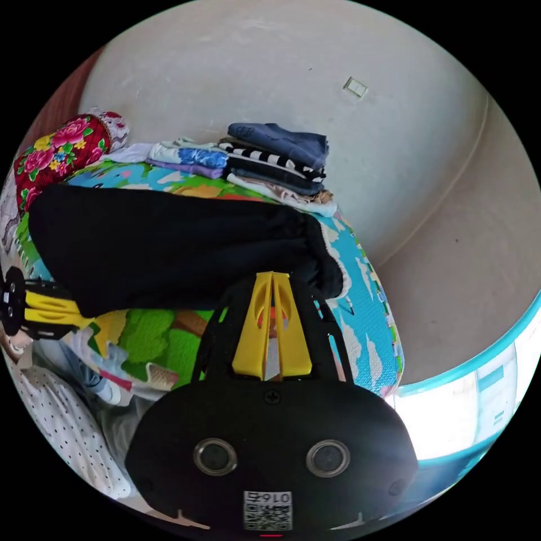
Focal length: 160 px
How far away from the viewer does the spot at pixel column 216, row 225 sit?
[A] 0.909 meters
[B] 0.600 meters
[C] 0.397 meters
C
Can you tell how far the spot at pixel column 322, row 288 is from the camera?
[A] 0.163 meters
[B] 0.357 meters
B
What's the depth of the spot at pixel column 340, row 234 in this frame?
[A] 0.351 meters
[B] 0.770 meters
[C] 0.073 meters
[D] 0.160 meters
B
Guess how far the spot at pixel column 203, row 150 is from the lens.
[A] 0.328 meters
[B] 0.178 meters
[C] 0.605 meters
C
Please report how much more distance separates the camera from the spot at pixel column 331, row 234 than from the spot at pixel column 367, row 342.
[A] 0.107 meters
[B] 0.190 meters
[C] 0.337 meters
C
From the viewpoint of this shot, is the spot at pixel column 298, row 143 under 0.3 meters away?
[A] No
[B] Yes
A
